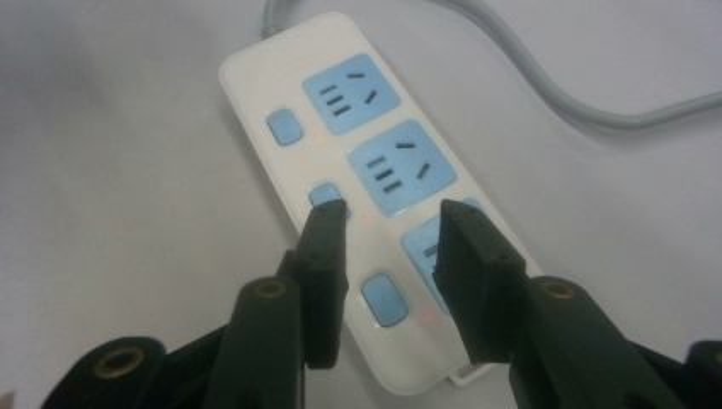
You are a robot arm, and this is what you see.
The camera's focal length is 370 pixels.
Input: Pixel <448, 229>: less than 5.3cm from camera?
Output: No.
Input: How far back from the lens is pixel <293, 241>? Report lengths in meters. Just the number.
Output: 0.171
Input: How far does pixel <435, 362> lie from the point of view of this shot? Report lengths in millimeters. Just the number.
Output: 125
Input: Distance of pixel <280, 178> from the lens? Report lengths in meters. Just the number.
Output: 0.152
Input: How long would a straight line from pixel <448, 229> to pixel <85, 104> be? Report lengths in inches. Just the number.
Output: 8.5
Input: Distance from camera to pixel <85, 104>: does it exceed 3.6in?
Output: Yes.
